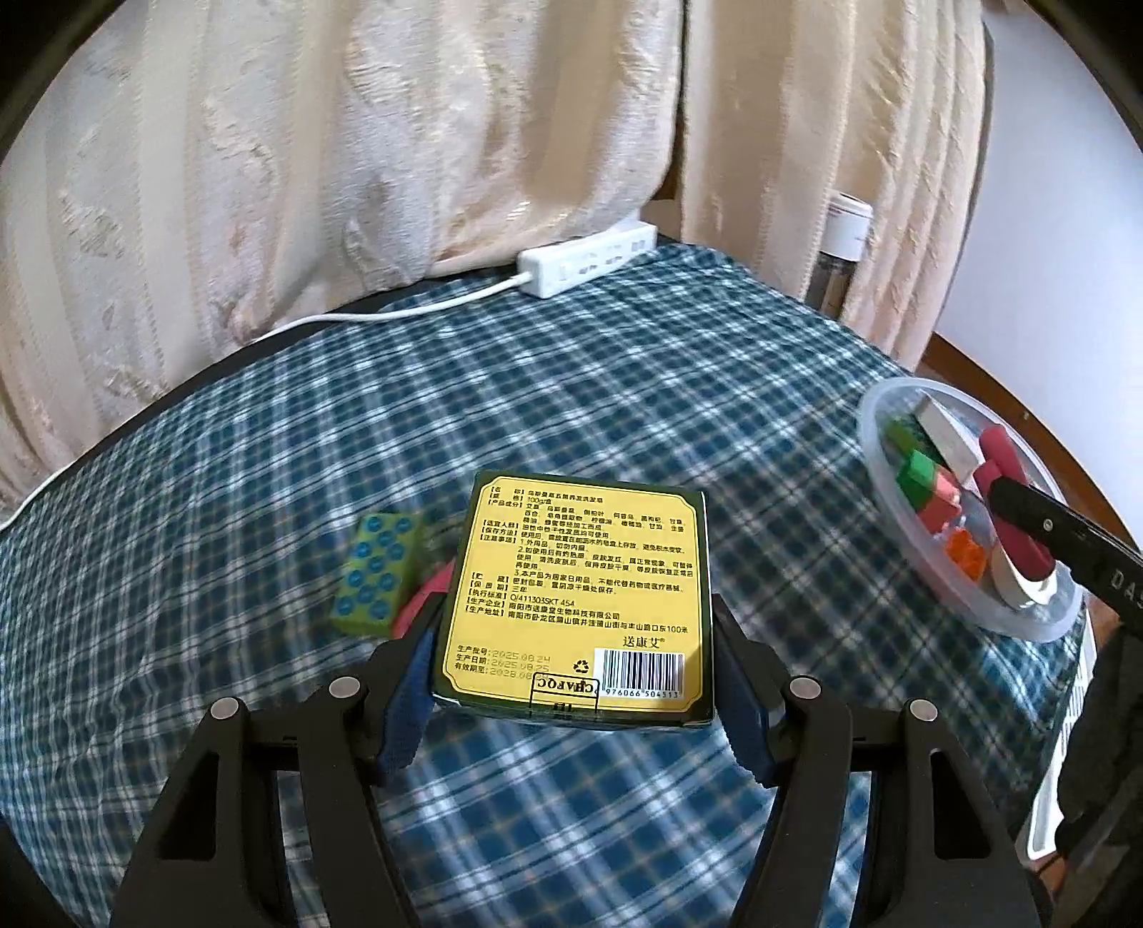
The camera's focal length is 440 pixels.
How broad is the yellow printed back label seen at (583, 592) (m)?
0.063 metres
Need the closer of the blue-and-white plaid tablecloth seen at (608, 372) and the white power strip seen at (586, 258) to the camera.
the blue-and-white plaid tablecloth
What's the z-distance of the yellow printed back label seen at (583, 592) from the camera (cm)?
10.2 centimetres
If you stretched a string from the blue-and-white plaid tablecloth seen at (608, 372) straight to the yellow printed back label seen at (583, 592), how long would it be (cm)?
23.1 centimetres
